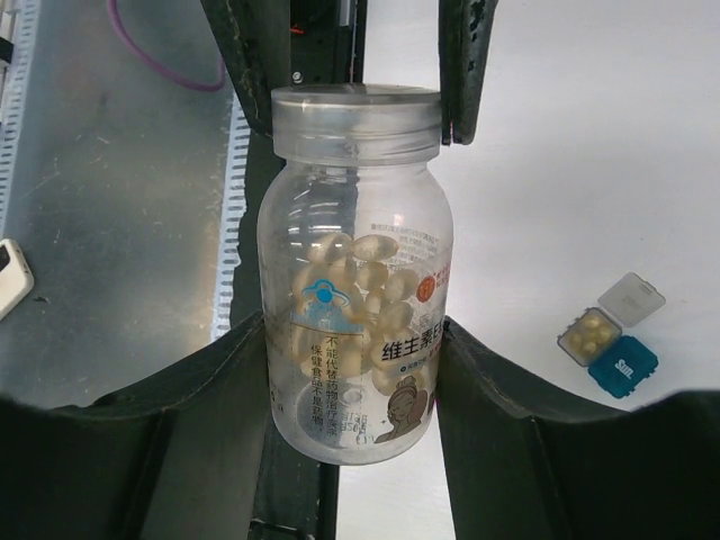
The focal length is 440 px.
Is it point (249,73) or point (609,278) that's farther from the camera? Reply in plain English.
Of point (249,73) and point (609,278), the one sitting further away is point (609,278).
